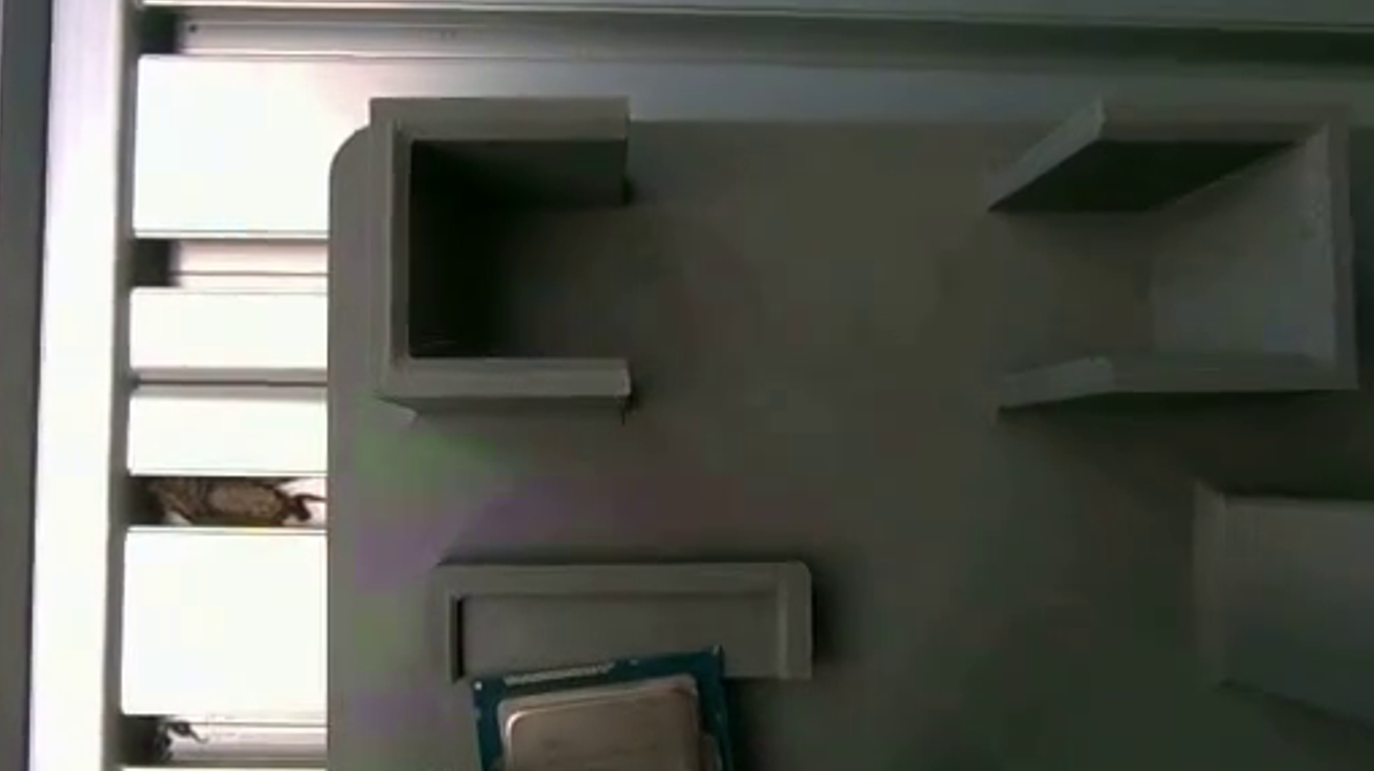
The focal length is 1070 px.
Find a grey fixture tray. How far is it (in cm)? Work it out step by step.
Pixel: (1237, 266)
Edges: (1163, 108), (1180, 394)
Span in the image = sqrt((1180 - 1163)^2 + (394 - 108)^2) = 287 px
Real span: about 3.7 cm
Distance from the camera = focal length * real span / span in the image = 1070 * 3.7 / 287 = 13.8 cm
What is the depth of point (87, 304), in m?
0.178
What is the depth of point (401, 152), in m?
0.138
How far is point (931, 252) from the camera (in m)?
0.174
